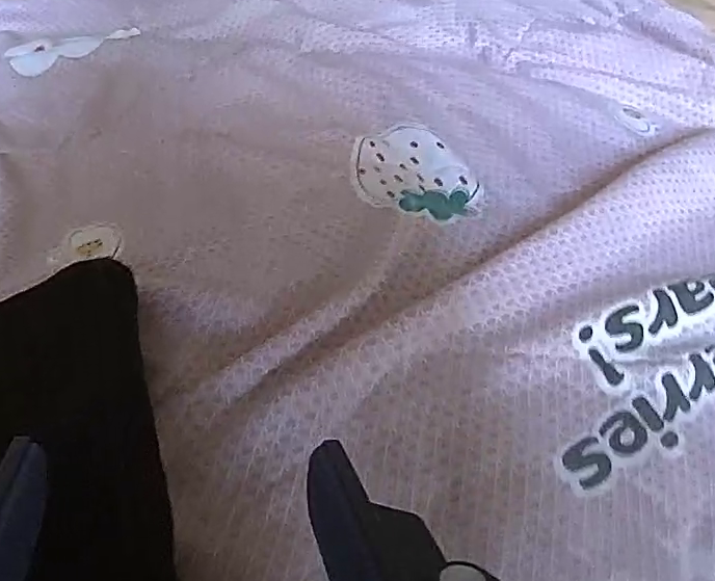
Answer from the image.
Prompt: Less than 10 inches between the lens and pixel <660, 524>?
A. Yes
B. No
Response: A

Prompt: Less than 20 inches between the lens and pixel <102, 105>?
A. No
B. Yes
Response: B

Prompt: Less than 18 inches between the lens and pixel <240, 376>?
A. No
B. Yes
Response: B

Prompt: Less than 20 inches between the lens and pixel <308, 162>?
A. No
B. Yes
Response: B

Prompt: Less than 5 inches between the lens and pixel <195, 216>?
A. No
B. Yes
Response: A

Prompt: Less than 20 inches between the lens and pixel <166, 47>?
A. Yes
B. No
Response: A

